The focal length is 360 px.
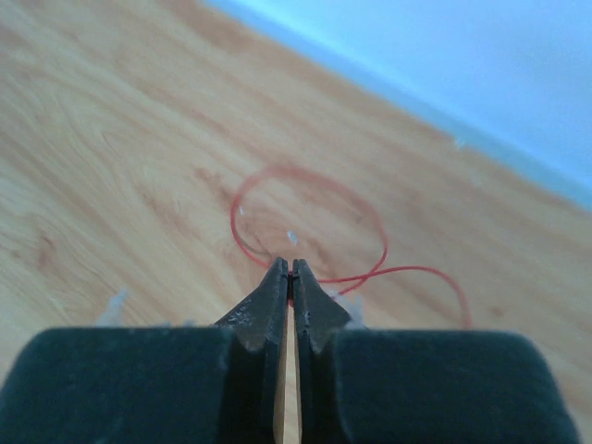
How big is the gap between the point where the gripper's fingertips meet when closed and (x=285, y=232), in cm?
9.6

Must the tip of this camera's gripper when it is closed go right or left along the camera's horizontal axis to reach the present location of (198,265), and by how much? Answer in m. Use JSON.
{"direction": "left", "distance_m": 0.057}

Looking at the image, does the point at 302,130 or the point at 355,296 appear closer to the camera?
the point at 355,296

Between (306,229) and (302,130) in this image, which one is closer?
(306,229)

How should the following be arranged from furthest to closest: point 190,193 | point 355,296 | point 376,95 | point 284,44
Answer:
1. point 284,44
2. point 376,95
3. point 190,193
4. point 355,296

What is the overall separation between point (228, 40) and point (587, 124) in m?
0.27

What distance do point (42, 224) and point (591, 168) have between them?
1.264ft

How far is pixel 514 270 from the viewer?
0.758 ft

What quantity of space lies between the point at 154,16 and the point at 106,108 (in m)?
0.10

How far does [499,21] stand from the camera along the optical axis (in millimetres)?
208

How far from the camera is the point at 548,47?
0.664ft

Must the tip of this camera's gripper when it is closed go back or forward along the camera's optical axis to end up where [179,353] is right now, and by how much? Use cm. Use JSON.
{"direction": "back", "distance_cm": 11.6}

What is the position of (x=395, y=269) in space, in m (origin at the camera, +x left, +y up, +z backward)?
(-0.066, -0.032, -0.233)

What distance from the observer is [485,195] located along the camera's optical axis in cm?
24.9

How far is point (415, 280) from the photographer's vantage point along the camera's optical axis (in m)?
0.23

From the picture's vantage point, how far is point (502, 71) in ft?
0.76

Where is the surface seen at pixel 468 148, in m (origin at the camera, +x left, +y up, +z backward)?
(-0.128, 0.052, -0.262)

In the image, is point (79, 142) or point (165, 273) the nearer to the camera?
point (165, 273)

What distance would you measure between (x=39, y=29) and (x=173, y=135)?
0.574 ft

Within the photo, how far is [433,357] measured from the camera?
33 millimetres

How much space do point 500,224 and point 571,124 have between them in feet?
0.25

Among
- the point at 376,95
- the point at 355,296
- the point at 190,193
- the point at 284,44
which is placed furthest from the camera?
the point at 284,44

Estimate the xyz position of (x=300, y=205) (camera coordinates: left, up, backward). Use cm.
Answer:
(-0.5, 1.0, -25.1)

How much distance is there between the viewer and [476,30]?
219mm

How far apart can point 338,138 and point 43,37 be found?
275mm

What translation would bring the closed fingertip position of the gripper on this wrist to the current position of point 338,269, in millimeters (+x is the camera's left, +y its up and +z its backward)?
(-36, -13, -86)

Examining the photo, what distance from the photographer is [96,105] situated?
0.937ft
